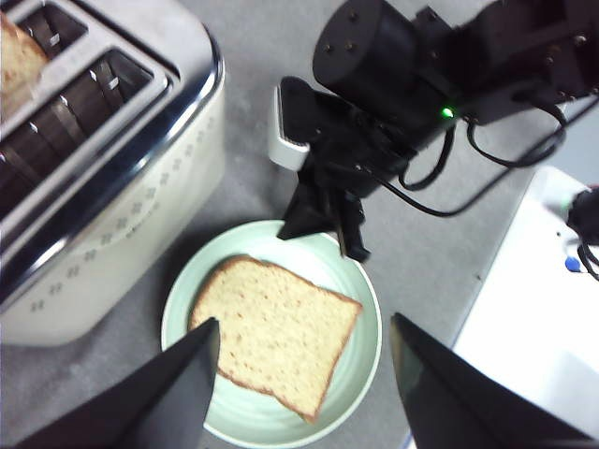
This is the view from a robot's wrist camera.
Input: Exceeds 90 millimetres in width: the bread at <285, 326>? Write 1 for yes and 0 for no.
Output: 1
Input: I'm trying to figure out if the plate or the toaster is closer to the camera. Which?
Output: That would be the toaster.
